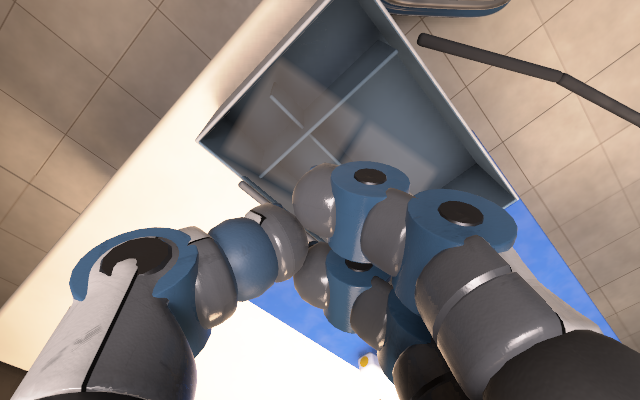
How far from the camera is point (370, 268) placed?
10.2 cm

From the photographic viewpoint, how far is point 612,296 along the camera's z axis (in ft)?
6.174

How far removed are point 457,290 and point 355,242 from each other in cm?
3.3

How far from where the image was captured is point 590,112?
129.4 centimetres

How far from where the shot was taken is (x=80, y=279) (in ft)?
0.229

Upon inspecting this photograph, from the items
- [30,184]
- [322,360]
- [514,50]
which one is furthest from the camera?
[30,184]

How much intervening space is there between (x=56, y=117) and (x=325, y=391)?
1312 millimetres

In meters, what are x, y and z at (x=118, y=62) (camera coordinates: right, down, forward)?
(-0.680, -0.464, 1.113)

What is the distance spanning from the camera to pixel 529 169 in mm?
1415

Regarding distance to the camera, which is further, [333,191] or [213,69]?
[213,69]

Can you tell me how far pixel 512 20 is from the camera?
110.8 cm

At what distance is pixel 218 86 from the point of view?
482mm

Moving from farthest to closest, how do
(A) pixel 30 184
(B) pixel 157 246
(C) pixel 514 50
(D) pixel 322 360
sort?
(A) pixel 30 184
(C) pixel 514 50
(D) pixel 322 360
(B) pixel 157 246

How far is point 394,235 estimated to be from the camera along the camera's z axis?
75mm

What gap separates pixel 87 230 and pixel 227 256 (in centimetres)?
65.5

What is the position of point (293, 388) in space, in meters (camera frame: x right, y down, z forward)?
(-0.073, 0.520, 0.909)

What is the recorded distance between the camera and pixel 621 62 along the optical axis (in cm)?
120.0

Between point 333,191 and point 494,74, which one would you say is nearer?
point 333,191

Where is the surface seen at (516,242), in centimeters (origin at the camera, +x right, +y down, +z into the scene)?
(39.4, 8.5, 66.1)

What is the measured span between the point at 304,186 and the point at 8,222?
1885mm

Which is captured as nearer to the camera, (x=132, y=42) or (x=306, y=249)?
(x=306, y=249)

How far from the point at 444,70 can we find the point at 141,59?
1.051 m

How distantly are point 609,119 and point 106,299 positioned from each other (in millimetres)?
1762
